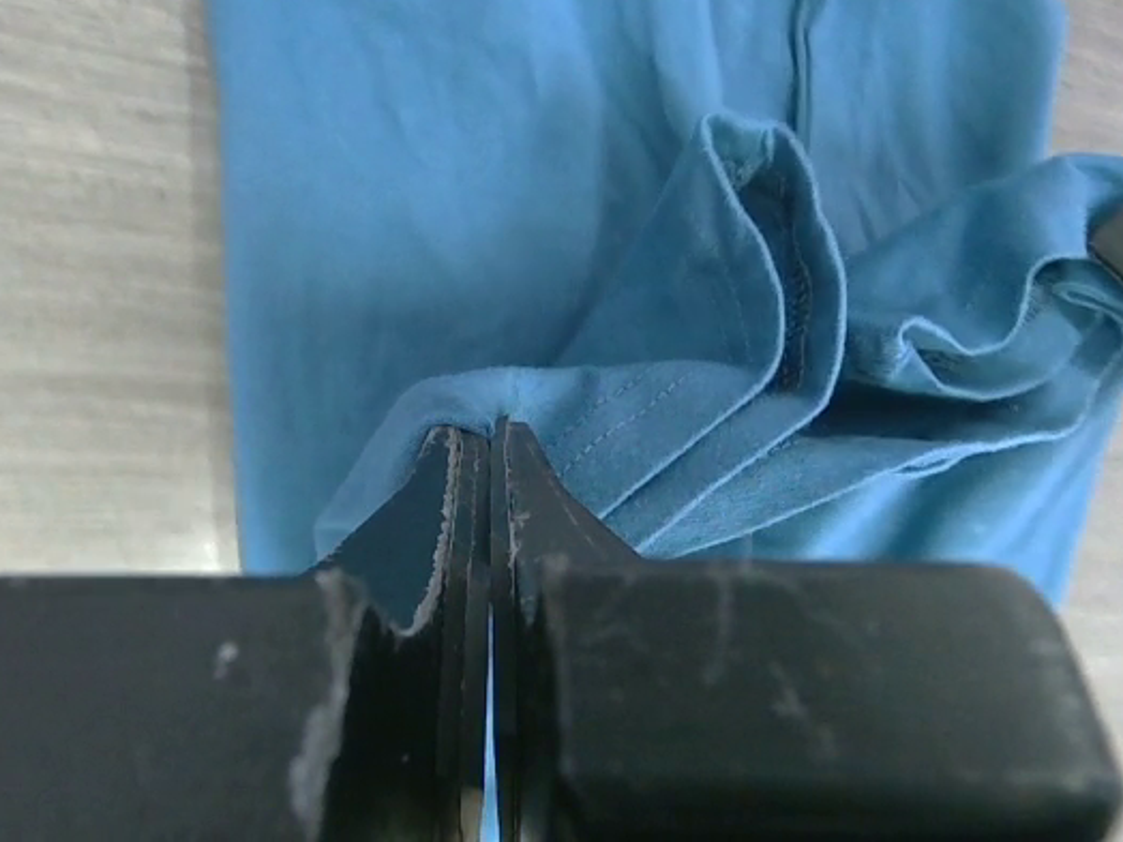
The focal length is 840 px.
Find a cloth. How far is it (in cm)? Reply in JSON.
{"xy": [635, 125], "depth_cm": 21.2}
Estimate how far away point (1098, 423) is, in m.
0.205
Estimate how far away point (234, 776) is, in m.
0.029
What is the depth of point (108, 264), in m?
0.181
